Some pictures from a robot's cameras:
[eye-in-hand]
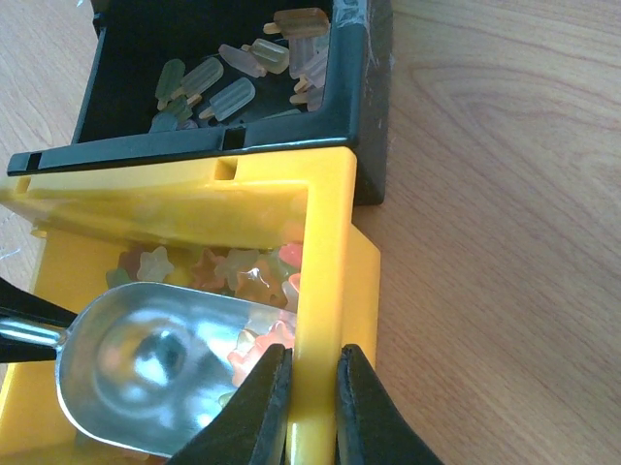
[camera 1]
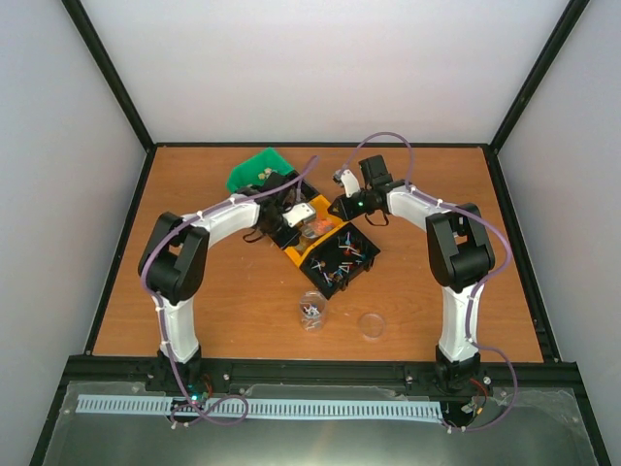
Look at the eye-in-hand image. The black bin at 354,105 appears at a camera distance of 9.8 cm.
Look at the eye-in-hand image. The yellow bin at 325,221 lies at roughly 9.1 cm from the camera.
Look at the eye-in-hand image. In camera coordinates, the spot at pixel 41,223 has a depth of 17.3 cm.
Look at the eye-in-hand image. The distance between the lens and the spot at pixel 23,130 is 29.4 cm.
